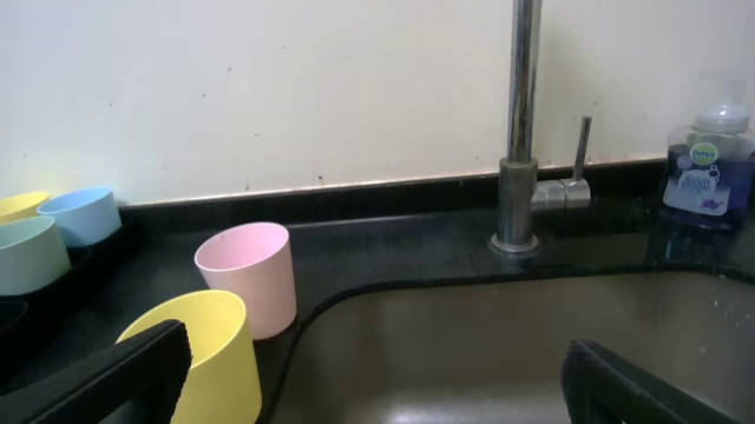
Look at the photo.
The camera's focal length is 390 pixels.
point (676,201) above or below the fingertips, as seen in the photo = above
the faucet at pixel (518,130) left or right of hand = right
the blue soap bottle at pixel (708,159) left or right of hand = right
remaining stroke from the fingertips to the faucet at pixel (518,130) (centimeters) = 29.0
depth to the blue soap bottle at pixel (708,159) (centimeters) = 38.3
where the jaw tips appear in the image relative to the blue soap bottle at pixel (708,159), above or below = below
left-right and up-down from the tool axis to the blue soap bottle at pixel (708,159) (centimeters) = right by 32.6, then down by 5.6
